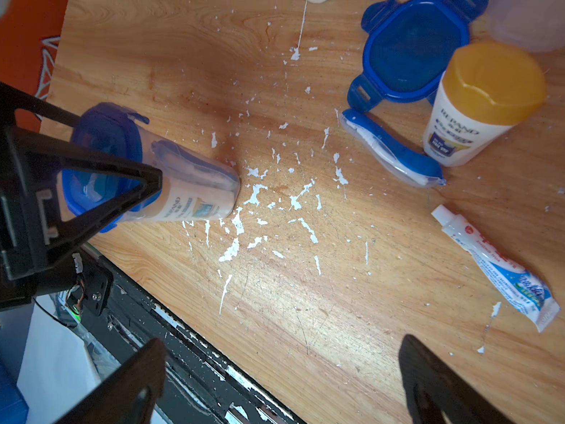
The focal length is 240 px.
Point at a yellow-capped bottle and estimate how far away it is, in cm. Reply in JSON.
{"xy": [476, 102], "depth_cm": 11.3}
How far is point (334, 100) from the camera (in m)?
0.26
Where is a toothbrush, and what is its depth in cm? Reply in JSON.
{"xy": [390, 151], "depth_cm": 21.7}
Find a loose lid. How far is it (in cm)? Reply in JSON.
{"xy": [409, 53], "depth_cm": 22.4}
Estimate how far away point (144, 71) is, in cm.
38.9
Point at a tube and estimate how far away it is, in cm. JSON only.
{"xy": [495, 270], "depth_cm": 18.2}
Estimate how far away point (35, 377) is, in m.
0.48
